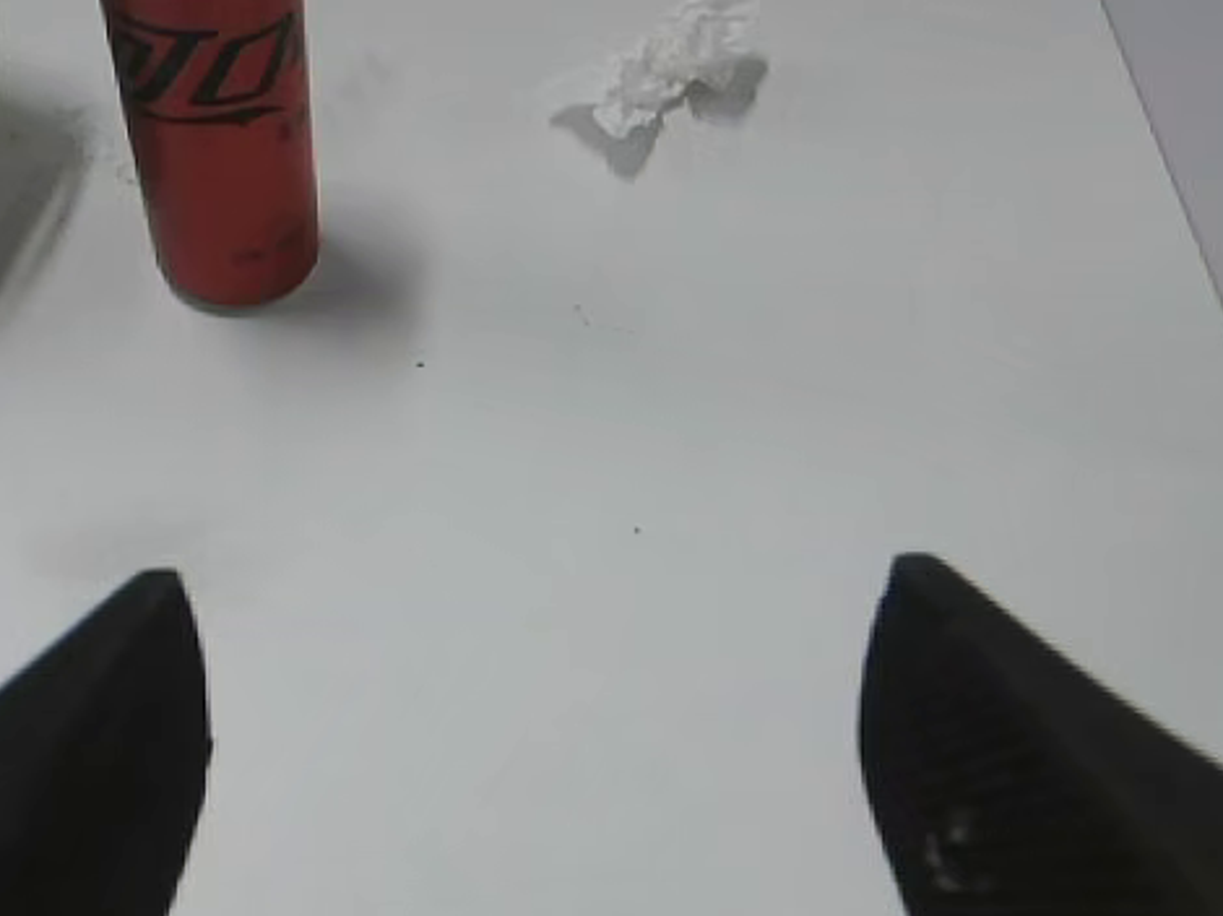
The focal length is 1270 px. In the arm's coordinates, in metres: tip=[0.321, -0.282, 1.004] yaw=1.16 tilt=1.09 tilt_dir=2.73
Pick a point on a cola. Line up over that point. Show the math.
Cola: pixel (212, 81)
Spot straight below the gripper: below the image
Error right in the image ≈ -0.089 m
Error up in the image ≈ 0.244 m
Image right, in the arm's axes = (cos(yaw), sin(yaw)) = (cos(1.16), sin(1.16)) = (0.399, 0.917)
Image up, in the arm's axes = (-sin(yaw), cos(yaw)) = (-0.917, 0.399)
Move = error right × image right + error up × image up = -0.089 × (0.399, 0.917) + 0.244 × (-0.917, 0.399) = (-0.259, 0.016) m
Goal = tip + move = (0.321, -0.282) + (-0.259, 0.016) = (0.062, -0.266) m
Distance to move = √((-0.259)² + 0.016²) = 0.259 m
Lined up to begin with (within 0.02 m)? 0.259 ≥ 0.02, so no
